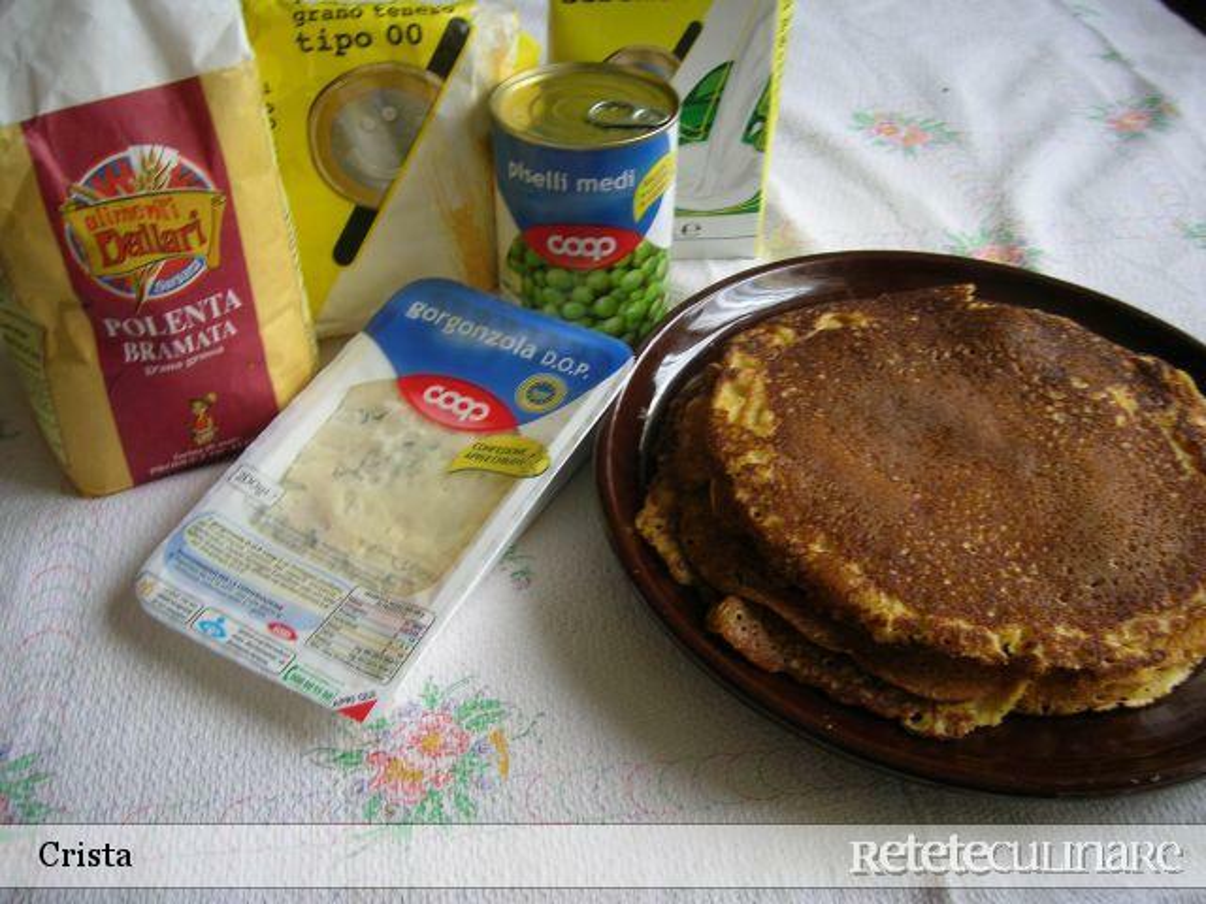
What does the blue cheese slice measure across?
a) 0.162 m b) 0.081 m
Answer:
b
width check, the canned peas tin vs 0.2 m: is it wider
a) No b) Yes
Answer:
a
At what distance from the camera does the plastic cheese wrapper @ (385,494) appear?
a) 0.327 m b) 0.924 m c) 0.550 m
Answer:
c
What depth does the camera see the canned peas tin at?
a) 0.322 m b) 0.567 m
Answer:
b
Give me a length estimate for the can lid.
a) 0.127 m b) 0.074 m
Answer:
b
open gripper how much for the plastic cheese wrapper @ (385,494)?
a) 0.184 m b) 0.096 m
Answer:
b
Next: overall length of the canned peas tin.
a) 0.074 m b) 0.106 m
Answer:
b
